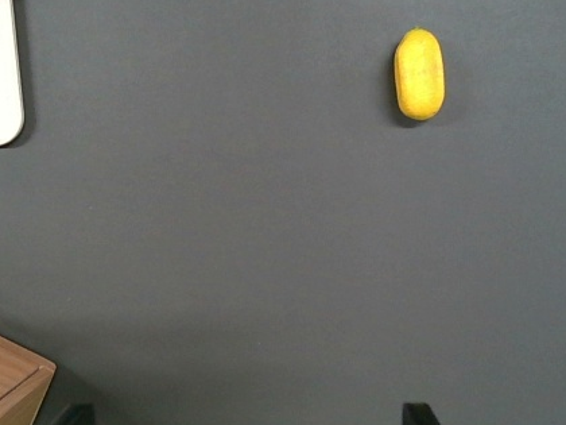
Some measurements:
**Question:** What's the z-distance of point (155, 385) from the camera?
**Answer:** I'd say 603 mm.

**Question:** What's the z-distance of point (175, 150) from the camera?
**Answer:** I'd say 565 mm.

**Question:** What's the z-distance of point (563, 232) from the camera?
**Answer:** I'd say 566 mm.

**Question:** What's the z-distance of point (78, 373) from the camera?
**Answer:** I'd say 603 mm.

**Question:** What's the z-distance of point (120, 108) from the camera?
**Answer:** I'd say 560 mm.

**Question:** What's the z-distance of point (150, 288) from the camera?
**Answer:** I'd say 587 mm.

